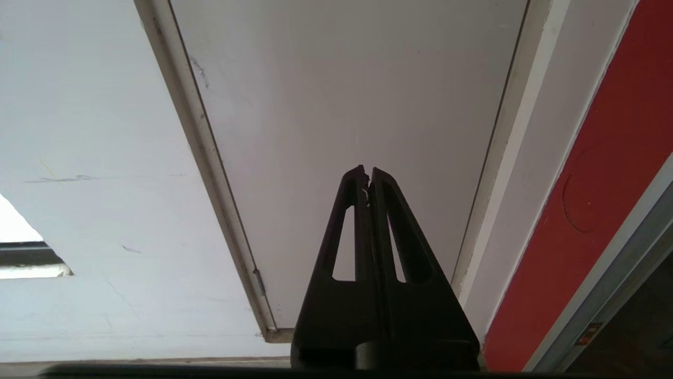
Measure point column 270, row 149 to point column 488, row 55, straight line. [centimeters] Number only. 40.2
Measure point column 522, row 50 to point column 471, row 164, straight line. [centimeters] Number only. 21.9
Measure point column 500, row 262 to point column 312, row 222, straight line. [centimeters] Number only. 45.3
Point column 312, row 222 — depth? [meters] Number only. 0.774
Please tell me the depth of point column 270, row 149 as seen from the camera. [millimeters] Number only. 649
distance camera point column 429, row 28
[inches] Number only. 20.1
